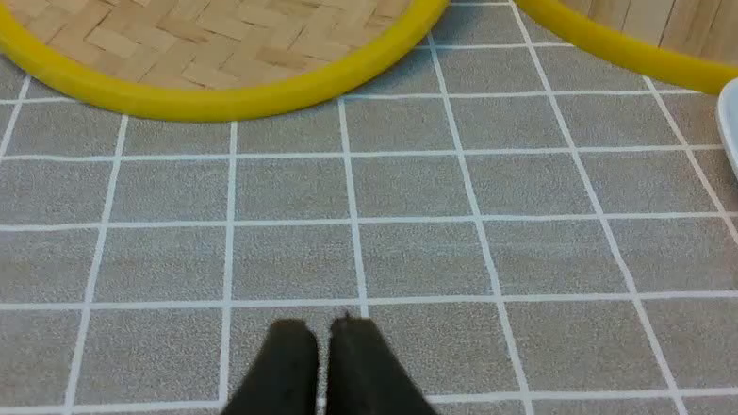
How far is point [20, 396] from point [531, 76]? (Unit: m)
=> Estimated: 0.262 m.
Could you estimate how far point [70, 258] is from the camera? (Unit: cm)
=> About 30.4 cm.
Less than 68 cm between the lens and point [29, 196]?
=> Yes.
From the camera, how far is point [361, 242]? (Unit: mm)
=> Estimated at 320 mm.
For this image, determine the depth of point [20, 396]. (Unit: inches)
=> Point [20, 396] sits about 10.4 in away.
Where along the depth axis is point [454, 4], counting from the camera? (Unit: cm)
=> About 44.7 cm.
